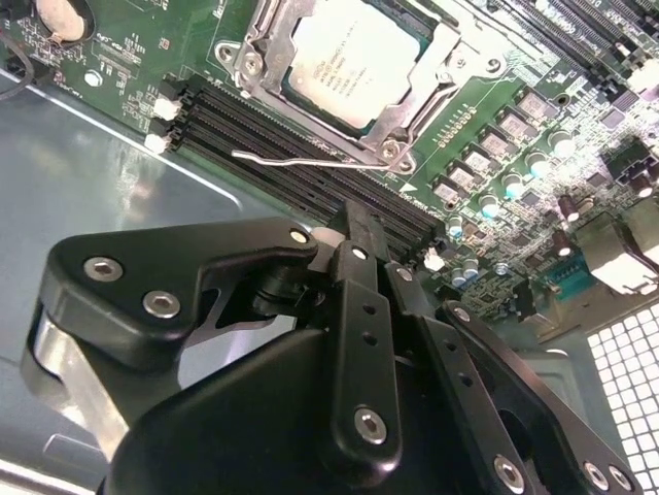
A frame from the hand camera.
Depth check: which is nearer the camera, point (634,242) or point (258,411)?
point (258,411)
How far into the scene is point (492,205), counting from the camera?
roughly 19.4 centimeters
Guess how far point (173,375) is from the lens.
roughly 7.1 centimeters
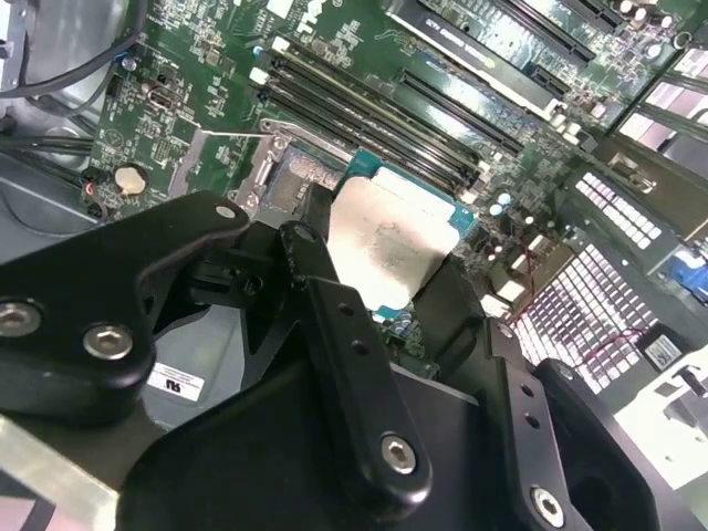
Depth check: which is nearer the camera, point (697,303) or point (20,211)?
point (697,303)
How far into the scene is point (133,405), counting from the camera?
roughly 6.1 centimeters
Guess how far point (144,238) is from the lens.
roughly 8.3 centimeters
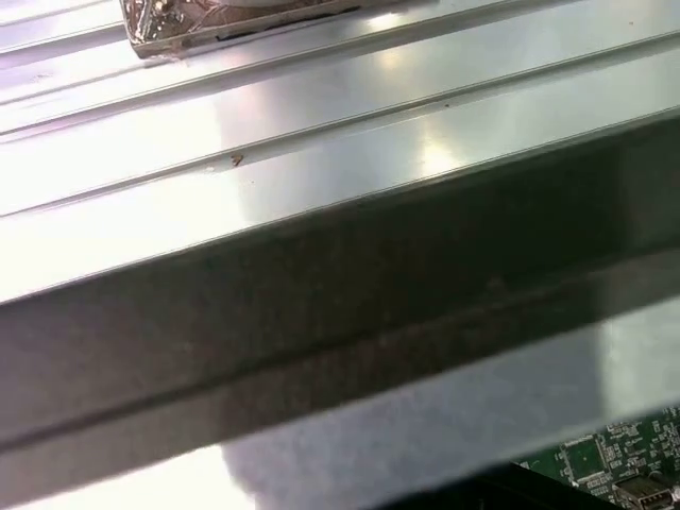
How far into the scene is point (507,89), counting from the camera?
roughly 21.2 centimeters
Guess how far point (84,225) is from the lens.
roughly 19.7 centimeters
